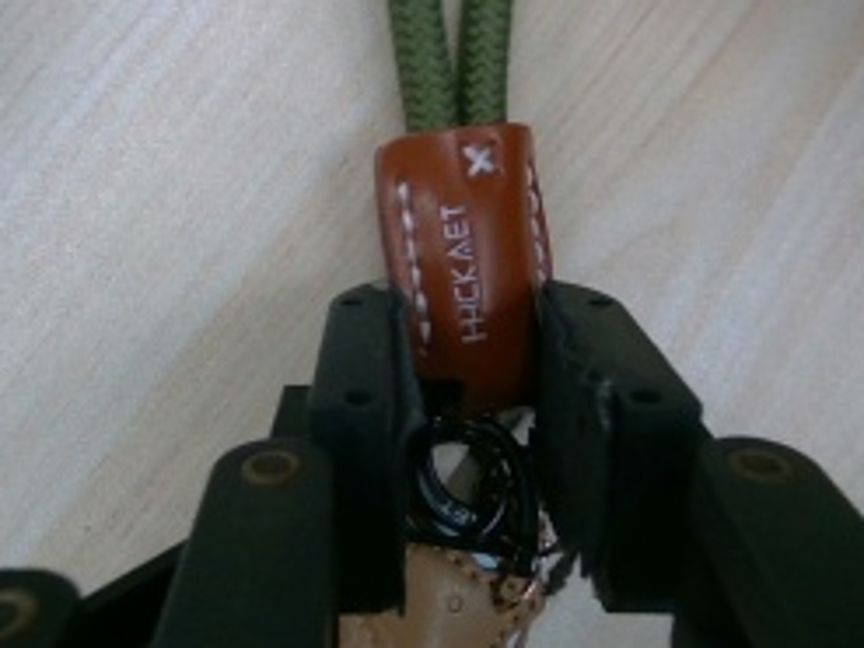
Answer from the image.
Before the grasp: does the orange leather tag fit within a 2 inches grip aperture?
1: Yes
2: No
1
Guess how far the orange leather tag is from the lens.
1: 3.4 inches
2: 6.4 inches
1
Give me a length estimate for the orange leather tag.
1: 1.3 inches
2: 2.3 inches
1
